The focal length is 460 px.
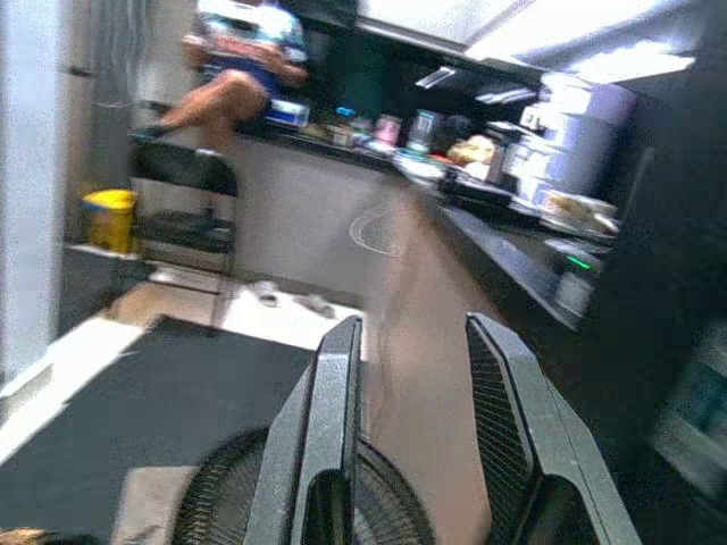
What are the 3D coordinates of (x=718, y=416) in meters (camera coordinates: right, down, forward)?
(0.167, 0.070, 0.215)

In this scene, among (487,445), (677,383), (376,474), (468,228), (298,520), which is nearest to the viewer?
(298,520)

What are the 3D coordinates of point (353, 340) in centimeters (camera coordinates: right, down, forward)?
(-0.2, 1.5, 9.4)

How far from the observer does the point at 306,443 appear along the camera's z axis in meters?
0.07

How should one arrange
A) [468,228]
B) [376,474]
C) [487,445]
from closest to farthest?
[487,445], [376,474], [468,228]

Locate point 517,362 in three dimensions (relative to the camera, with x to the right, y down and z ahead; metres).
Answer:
(0.029, 0.018, 0.085)

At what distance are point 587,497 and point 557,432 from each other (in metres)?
0.01

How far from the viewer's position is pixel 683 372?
0.759ft

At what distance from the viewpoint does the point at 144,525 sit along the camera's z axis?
0.96m

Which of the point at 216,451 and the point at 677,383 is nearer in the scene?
the point at 677,383

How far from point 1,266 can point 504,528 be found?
4.087ft

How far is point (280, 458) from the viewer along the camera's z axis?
7.0 cm

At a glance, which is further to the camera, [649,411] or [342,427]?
[649,411]

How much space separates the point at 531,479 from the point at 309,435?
0.03 meters

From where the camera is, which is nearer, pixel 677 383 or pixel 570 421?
pixel 570 421

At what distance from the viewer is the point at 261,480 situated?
68 millimetres

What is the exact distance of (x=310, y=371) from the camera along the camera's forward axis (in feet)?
0.28

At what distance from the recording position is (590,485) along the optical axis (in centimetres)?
6.5

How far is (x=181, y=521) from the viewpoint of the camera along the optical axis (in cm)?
51.9

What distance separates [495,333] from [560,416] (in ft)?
0.07

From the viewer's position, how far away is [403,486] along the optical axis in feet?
1.72
